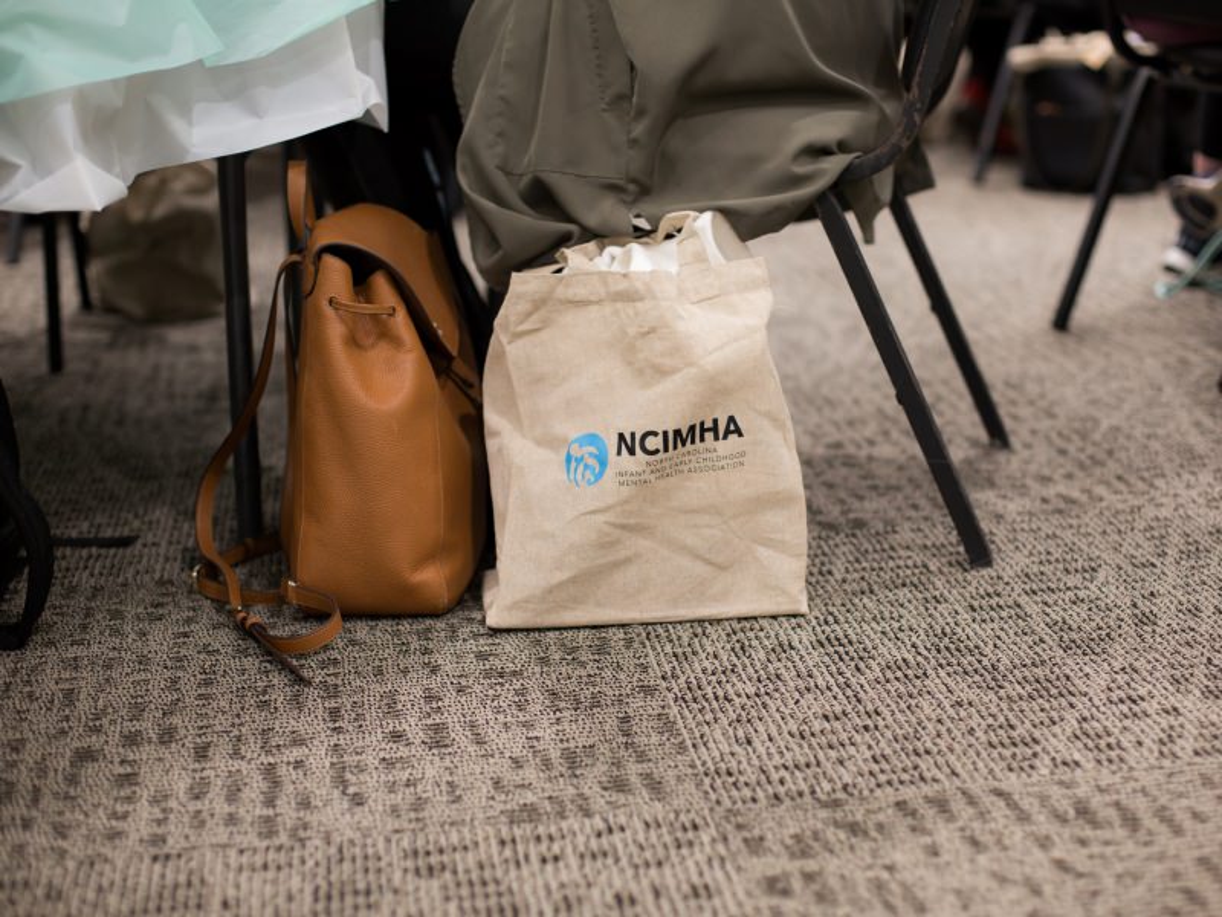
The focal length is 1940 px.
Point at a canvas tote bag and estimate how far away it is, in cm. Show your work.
Pixel: (640, 439)
Edges: (640, 619), (643, 240)
Size in pixels = sqrt((643 - 640)^2 + (619 - 240)^2) = 379 px
Physical size ≈ 35.6 cm
Distance = focal length * physical size / size in pixels = 1940 * 35.6 / 379 = 182.2 cm
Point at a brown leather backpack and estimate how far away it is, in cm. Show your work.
Pixel: (364, 433)
Edges: (300, 671), (387, 208)
Size in pixels = sqrt((387 - 300)^2 + (671 - 208)^2) = 471 px
Physical size ≈ 44.7 cm
Distance = focal length * physical size / size in pixels = 1940 * 44.7 / 471 = 184.1 cm
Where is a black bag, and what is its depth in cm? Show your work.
Pixel: (1085, 130)
Edges: (1021, 109), (1161, 155)
Size in pixels = sqrt((1161 - 1021)^2 + (155 - 109)^2) = 147 px
Physical size ≈ 27.9 cm
Distance = focal length * physical size / size in pixels = 1940 * 27.9 / 147 = 368.2 cm
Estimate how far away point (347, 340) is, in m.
1.819
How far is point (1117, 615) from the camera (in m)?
1.882
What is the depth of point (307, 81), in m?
1.825
